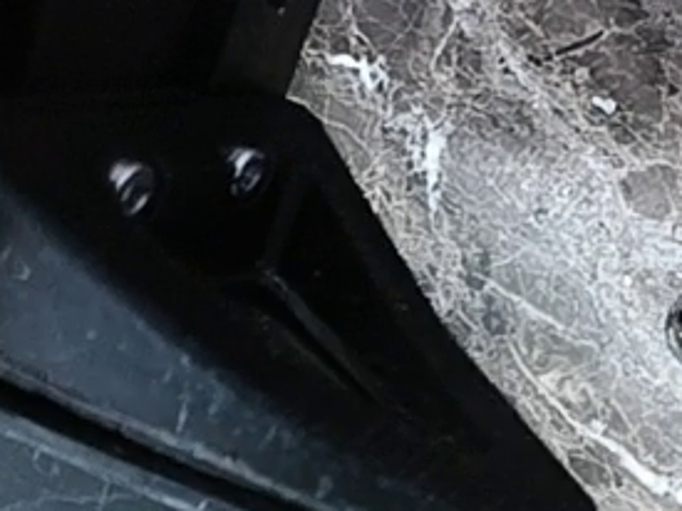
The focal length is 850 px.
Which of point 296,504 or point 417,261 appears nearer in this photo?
point 296,504

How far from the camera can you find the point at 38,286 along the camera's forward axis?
0.08 metres

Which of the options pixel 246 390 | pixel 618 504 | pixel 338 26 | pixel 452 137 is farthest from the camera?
pixel 338 26

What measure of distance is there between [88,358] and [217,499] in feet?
0.06

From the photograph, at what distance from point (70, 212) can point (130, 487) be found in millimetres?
29

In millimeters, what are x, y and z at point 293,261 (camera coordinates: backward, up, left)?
(-117, -1, 6)

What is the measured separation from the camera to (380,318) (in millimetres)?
105

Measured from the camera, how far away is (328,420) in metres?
0.08

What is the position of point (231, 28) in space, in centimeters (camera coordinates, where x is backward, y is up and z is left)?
(-11.3, 3.1, 1.5)

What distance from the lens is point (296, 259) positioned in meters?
0.12

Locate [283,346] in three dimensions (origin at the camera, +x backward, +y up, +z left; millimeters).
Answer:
(-83, -9, 6)

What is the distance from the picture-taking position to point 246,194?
4.30 inches

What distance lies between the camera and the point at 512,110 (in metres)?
0.26

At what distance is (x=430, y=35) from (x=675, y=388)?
0.454 feet

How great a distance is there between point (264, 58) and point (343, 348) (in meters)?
0.04

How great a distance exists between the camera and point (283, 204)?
0.12 m

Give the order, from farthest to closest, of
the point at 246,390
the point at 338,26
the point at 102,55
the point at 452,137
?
the point at 338,26
the point at 452,137
the point at 102,55
the point at 246,390

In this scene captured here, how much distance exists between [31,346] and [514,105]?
20.0cm

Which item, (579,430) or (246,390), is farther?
(579,430)

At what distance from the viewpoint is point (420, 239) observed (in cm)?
28.5

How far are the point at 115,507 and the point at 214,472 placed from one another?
13 mm

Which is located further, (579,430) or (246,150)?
(579,430)

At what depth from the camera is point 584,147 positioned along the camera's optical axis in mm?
239
